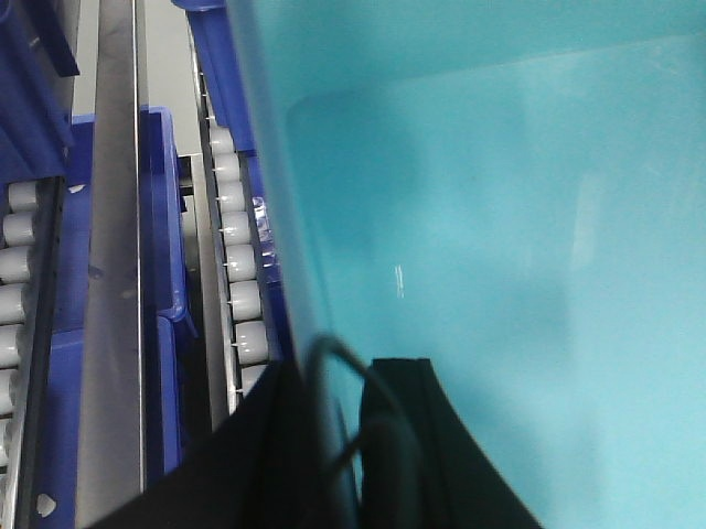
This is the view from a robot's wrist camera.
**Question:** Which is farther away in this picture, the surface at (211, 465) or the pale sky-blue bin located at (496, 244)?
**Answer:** the pale sky-blue bin located at (496, 244)

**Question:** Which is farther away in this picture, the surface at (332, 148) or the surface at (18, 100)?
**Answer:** the surface at (18, 100)

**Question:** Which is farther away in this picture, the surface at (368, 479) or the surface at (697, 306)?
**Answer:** the surface at (697, 306)

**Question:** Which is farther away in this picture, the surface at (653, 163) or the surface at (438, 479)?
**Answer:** the surface at (653, 163)

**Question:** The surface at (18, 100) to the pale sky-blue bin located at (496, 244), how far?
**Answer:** about 38.9cm

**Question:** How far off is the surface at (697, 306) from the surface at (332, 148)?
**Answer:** about 15.4cm

